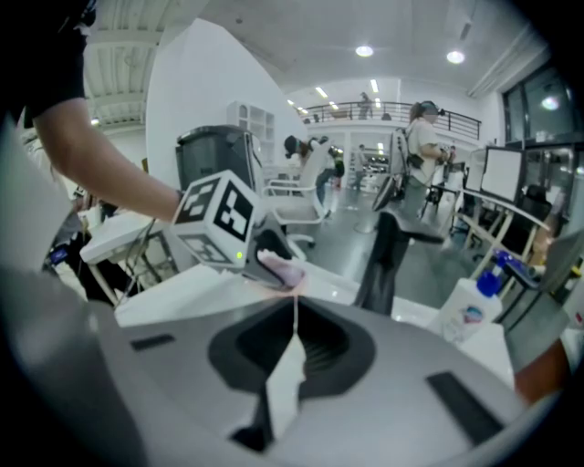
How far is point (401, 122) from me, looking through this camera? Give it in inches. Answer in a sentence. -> From the viewpoint of this photo, point (401, 122) is 127.2in away.
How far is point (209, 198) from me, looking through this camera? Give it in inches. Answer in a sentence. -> From the viewpoint of this photo, point (209, 198) is 4.4in away.
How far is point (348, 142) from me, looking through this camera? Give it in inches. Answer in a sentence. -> From the viewpoint of this photo, point (348, 142) is 178.0in away.
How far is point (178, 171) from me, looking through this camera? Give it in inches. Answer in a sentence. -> From the viewpoint of this photo, point (178, 171) is 35.9in away.
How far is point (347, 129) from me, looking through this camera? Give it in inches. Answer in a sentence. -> From the viewpoint of this photo, point (347, 129) is 172.3in away.
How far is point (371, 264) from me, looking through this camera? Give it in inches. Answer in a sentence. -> From the viewpoint of this photo, point (371, 264) is 6.3in away.
